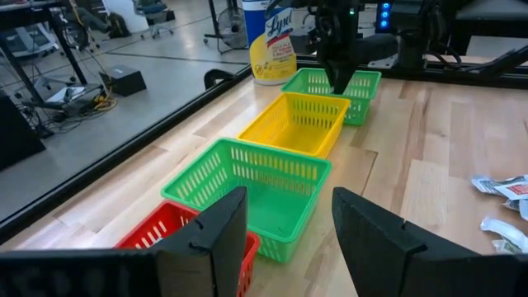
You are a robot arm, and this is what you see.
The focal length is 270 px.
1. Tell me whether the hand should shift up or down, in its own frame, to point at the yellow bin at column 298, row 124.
down
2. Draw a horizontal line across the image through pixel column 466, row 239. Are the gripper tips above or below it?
above
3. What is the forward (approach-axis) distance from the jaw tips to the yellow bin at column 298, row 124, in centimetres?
34.5 centimeters
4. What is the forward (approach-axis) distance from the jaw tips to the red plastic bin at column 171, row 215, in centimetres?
13.1 centimeters
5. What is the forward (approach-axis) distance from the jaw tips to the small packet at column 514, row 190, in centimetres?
15.9 centimeters
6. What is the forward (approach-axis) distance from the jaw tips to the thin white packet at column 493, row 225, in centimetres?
12.7 centimeters
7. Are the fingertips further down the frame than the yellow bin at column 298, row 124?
yes
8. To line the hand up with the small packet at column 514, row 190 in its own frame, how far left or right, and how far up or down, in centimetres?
right by 25.7 centimeters and down by 8.2 centimeters
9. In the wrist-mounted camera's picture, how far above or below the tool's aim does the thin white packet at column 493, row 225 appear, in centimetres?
down by 10.5 centimeters
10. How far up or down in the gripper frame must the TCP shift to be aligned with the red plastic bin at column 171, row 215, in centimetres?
down by 9.6 centimeters
